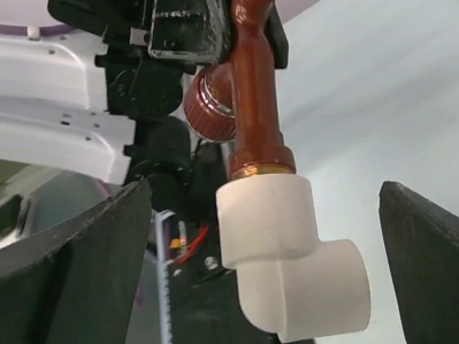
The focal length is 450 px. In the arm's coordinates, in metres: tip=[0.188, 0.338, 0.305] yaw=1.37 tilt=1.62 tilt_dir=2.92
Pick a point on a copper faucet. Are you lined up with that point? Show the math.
Copper faucet: at (249, 85)
Spot straight below the gripper: (287, 213)
Gap right in the picture ≈ -0.007 m
Gap up in the picture ≈ 0.055 m
Picture right, in the arm's axes = (cos(yaw), sin(yaw)) = (cos(1.37), sin(1.37)) = (0.199, 0.980)
Picture up, in the arm's axes = (-sin(yaw), cos(yaw)) = (-0.980, 0.199)
Move = gap right × picture right + gap up × picture up = -0.007 × (0.199, 0.980) + 0.055 × (-0.980, 0.199) = (-0.055, 0.004) m
Target = tip + move = (0.188, 0.338) + (-0.055, 0.004) = (0.133, 0.342) m
Distance to move = √((-0.055)² + 0.004²) = 0.055 m
Lined up (within 0.02 m)? 0.055 ≥ 0.02, so no
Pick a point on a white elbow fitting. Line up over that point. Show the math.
White elbow fitting: at (303, 285)
Spot straight below the gripper: (287, 213)
Gap right in the picture ≈ 0.000 m
Gap up in the picture ≈ -0.022 m
Picture right, in the arm's axes = (cos(yaw), sin(yaw)) = (cos(1.37), sin(1.37)) = (0.199, 0.980)
Picture up, in the arm's axes = (-sin(yaw), cos(yaw)) = (-0.980, 0.199)
Move = gap right × picture right + gap up × picture up = 0.000 × (0.199, 0.980) + (-0.022) × (-0.980, 0.199) = (0.022, -0.004) m
Target = tip + move = (0.188, 0.338) + (0.022, -0.004) = (0.210, 0.334) m
Distance to move = √(0.022² + (-0.004)²) = 0.022 m
Lined up already (within 0.02 m)? 0.022 ≥ 0.02, so no
